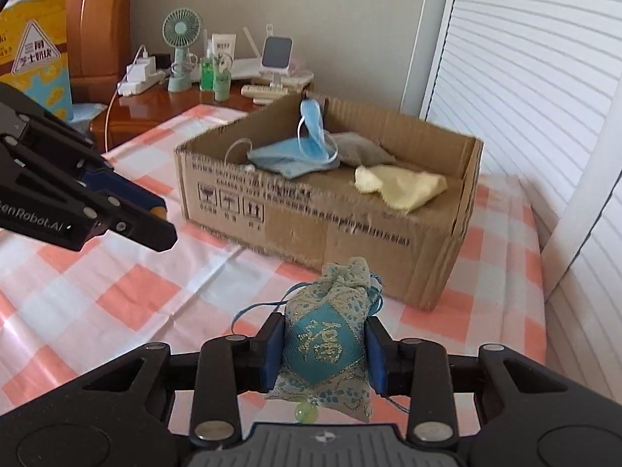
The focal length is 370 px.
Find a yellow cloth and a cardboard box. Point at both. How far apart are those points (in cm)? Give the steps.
Yellow cloth: at (405, 191), depth ≈ 39.9 cm
Cardboard box: at (311, 220), depth ≈ 28.5 cm
Offset across the image ≈ 10.6 cm
Depth offset = 39.9 - 28.5 = 11.4 cm
Distance = √(offset across the image² + depth offset²) = √(10.6² + 11.4²) = 15.6 cm
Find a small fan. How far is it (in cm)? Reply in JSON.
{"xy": [181, 25], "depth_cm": 75.1}
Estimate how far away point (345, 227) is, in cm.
27.6
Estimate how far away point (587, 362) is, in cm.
29.1
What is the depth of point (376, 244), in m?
0.272
